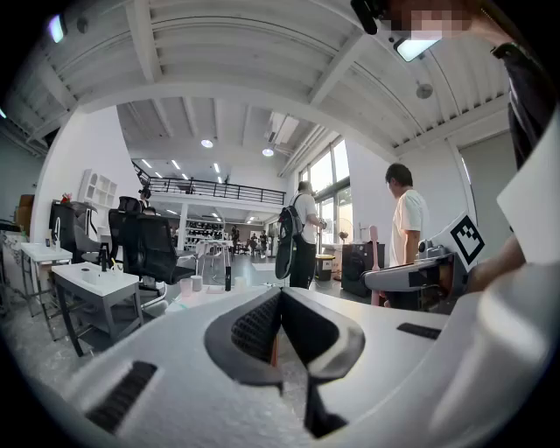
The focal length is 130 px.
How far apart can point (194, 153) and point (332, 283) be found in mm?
7716

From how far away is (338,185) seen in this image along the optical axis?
384.4cm

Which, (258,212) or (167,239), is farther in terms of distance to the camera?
(258,212)

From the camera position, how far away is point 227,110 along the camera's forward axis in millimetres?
4323

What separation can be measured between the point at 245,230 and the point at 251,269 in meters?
3.33

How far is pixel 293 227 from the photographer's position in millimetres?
1489

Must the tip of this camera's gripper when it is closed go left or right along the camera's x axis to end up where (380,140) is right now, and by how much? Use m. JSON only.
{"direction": "right", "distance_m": 1.601}

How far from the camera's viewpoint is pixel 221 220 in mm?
6905

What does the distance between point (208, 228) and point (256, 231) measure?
95.40 inches

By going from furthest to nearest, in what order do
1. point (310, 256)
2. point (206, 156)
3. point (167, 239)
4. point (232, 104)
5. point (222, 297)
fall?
point (206, 156) > point (232, 104) > point (310, 256) > point (167, 239) > point (222, 297)

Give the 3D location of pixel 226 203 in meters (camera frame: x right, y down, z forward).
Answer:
(-2.644, -0.946, 6.255)

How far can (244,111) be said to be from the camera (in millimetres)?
4429

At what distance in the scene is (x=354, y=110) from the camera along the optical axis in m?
1.39

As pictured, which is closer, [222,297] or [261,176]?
[222,297]

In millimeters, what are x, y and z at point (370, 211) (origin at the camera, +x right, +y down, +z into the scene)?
(1927, -236, 2471)

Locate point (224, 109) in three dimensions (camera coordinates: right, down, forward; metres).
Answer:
(-2.291, -4.701, 4.267)

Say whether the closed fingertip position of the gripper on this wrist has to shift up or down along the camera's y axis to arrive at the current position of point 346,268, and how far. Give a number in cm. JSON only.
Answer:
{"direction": "down", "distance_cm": 78.0}

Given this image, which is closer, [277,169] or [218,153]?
[218,153]

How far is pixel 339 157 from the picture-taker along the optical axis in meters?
3.87

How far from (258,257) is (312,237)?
178.86 inches

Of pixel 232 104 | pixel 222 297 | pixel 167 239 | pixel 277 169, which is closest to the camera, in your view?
pixel 222 297

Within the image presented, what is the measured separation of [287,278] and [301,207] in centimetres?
188.1

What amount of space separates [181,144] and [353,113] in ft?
24.23

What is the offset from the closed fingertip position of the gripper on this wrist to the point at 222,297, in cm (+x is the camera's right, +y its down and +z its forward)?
(-37.7, 43.3, 64.4)

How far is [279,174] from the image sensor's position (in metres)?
7.10

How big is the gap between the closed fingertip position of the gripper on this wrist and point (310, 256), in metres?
1.46

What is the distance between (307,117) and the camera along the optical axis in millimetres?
1379
